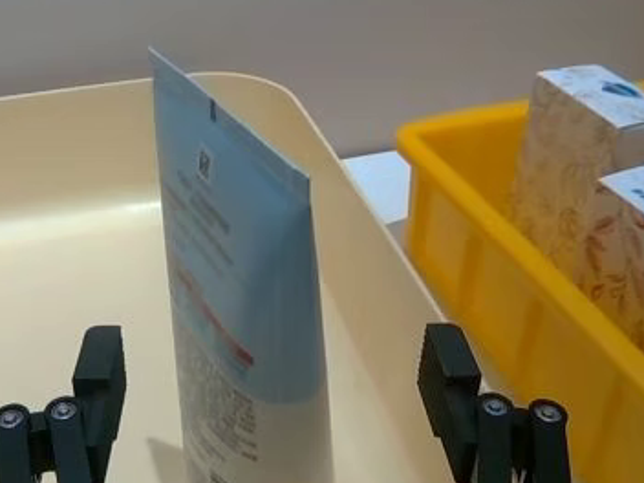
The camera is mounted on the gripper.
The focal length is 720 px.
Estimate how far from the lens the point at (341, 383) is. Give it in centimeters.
32.5
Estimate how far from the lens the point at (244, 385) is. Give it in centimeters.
17.2
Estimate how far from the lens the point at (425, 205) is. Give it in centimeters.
36.6
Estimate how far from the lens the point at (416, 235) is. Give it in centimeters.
38.4
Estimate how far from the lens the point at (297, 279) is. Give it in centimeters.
14.7
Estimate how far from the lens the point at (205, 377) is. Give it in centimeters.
19.0
